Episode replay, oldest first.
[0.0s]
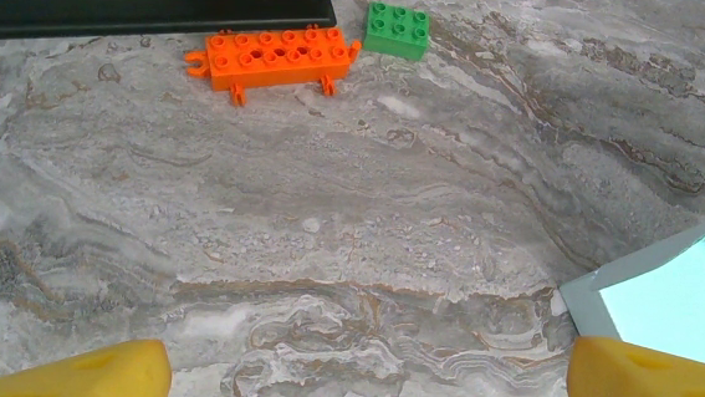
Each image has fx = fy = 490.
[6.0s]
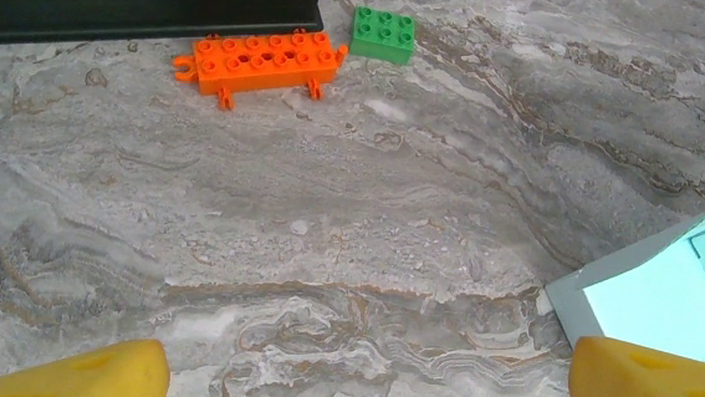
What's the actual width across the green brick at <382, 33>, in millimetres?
48mm
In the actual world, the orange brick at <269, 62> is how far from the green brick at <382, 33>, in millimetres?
92mm
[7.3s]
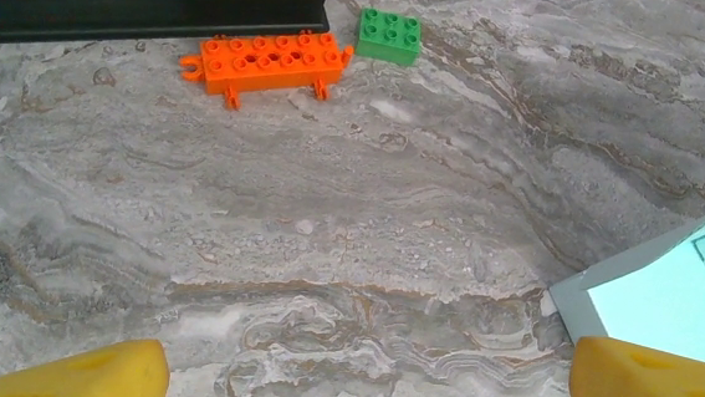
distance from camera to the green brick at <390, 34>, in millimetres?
376mm
